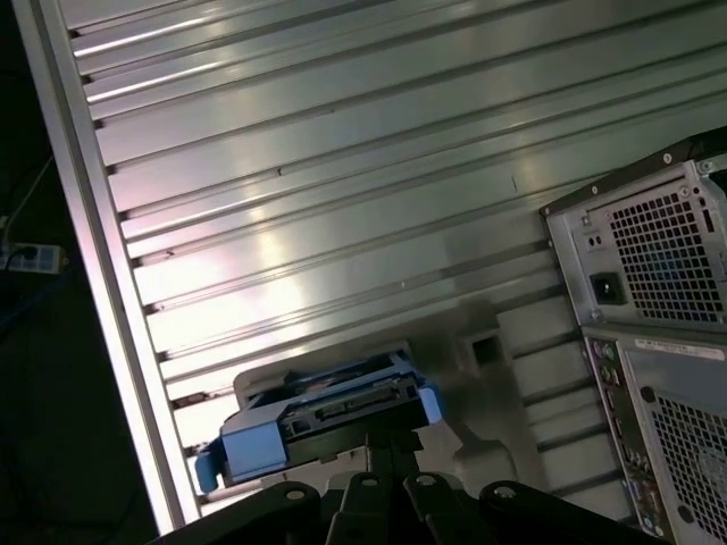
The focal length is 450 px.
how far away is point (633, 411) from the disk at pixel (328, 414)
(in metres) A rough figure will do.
0.23m.
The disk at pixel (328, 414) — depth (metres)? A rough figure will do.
0.21m.
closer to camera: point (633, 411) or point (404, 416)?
Point (404, 416).
